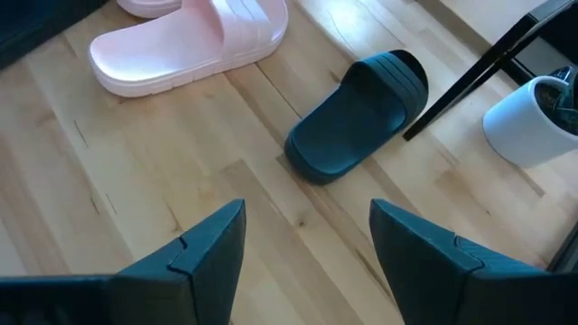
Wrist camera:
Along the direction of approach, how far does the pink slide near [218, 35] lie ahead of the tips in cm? Around 28.8 cm
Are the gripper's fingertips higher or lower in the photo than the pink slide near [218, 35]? Lower
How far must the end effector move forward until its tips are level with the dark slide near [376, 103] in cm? Around 25.2 cm
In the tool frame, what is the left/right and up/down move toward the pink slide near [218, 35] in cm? 9.5 cm left and 7.6 cm up
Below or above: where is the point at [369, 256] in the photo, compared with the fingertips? Below
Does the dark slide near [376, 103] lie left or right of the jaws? Right
